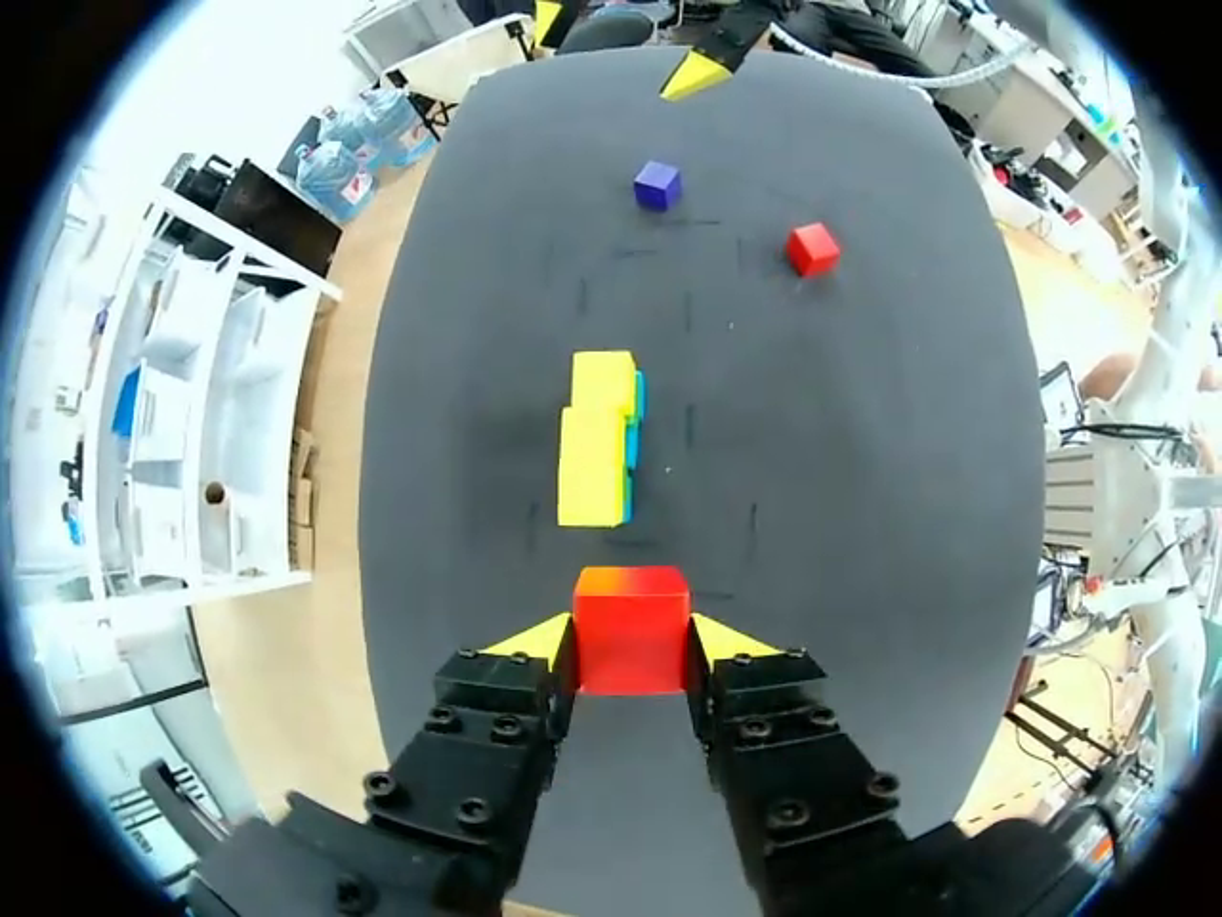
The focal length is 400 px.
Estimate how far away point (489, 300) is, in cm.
31.8
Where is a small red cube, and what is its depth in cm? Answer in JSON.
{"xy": [812, 249], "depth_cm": 25.3}
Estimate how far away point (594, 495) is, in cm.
20.4
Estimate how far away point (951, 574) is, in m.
0.25
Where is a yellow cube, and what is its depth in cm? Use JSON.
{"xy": [604, 373], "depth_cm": 20.7}
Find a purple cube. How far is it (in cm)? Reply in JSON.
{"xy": [655, 182], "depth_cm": 27.3}
